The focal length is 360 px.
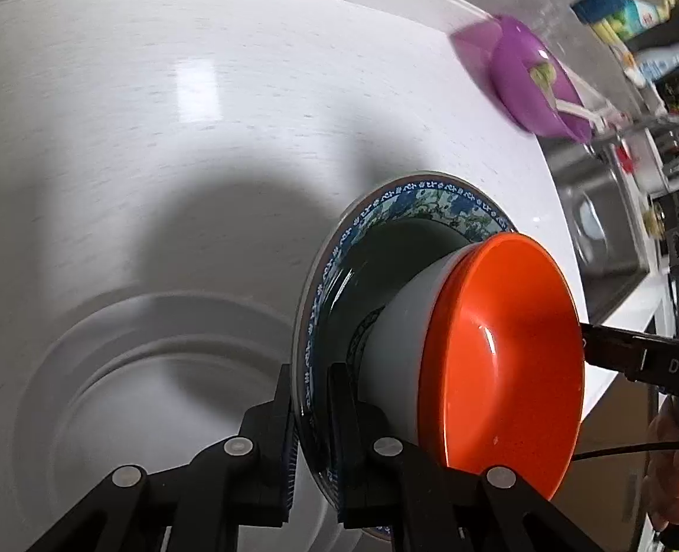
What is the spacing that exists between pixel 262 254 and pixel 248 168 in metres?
0.07

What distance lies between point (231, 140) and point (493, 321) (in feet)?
0.75

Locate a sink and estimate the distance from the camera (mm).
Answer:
[600, 224], 1008 mm

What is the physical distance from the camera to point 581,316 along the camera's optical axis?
497 millimetres

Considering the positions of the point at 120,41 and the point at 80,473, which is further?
the point at 120,41

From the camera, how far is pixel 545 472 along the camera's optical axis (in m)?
0.13

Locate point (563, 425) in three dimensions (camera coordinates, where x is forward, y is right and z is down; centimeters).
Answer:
(14.7, 11.5, 7.4)

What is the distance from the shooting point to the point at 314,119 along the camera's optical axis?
11.87 inches

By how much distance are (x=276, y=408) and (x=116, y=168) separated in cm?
21.9

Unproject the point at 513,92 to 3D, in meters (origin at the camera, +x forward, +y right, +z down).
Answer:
(0.450, 0.264, -0.277)

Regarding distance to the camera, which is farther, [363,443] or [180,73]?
[180,73]

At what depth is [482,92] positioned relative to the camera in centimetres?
47.3

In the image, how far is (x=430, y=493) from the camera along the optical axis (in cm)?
6.2

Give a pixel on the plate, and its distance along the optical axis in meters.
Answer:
(416, 202), 0.158 meters

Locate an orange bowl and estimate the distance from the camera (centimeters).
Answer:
(505, 365), 16.8 centimeters

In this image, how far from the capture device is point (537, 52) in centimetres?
48.7

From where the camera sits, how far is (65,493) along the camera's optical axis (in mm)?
153

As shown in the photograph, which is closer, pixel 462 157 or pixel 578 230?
pixel 462 157

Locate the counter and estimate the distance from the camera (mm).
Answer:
(92, 140), 209 mm

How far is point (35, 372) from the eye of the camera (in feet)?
0.53

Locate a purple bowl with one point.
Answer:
(534, 75)

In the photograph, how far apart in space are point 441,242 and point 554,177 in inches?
42.19
